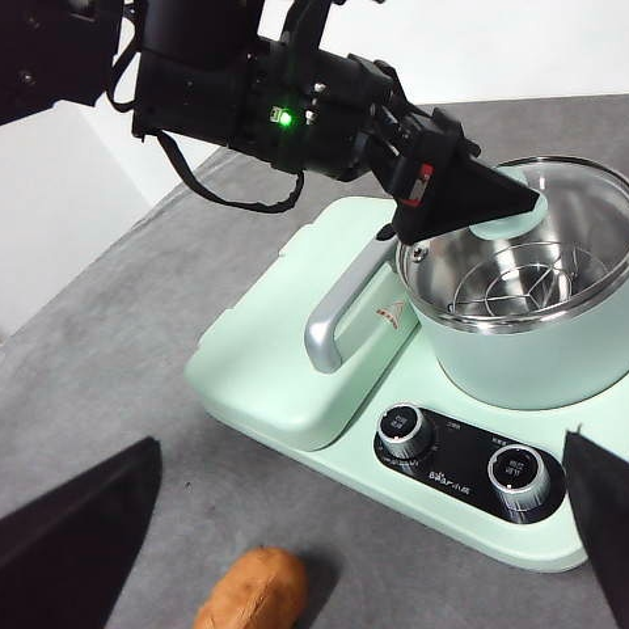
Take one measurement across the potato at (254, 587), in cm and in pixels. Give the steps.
Actual span ≈ 6.2 cm
Endpoints: (214, 587), (307, 587)
Apparent span = 307 - 214 = 93 px
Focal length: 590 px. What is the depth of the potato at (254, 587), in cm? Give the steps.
Depth = focal length × actual span / apparent span = 590 × 6.2 / 93 = 39.3 cm
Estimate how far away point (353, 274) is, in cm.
44.8
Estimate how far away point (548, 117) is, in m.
0.73
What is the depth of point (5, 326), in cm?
146.1
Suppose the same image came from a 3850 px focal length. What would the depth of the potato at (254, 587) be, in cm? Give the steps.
Depth = focal length × actual span / apparent span = 3850 × 6.2 / 93 = 256.7 cm
